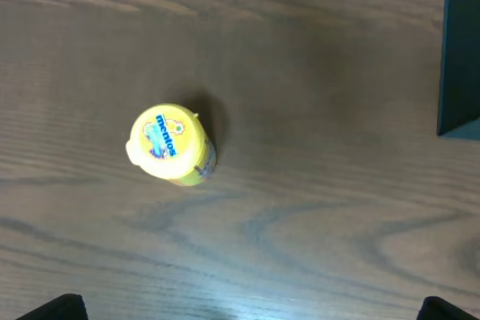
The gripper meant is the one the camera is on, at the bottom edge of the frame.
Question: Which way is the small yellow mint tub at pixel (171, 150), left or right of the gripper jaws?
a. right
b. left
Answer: b. left

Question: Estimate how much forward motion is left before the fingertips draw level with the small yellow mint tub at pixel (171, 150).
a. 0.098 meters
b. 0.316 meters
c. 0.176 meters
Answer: c. 0.176 meters

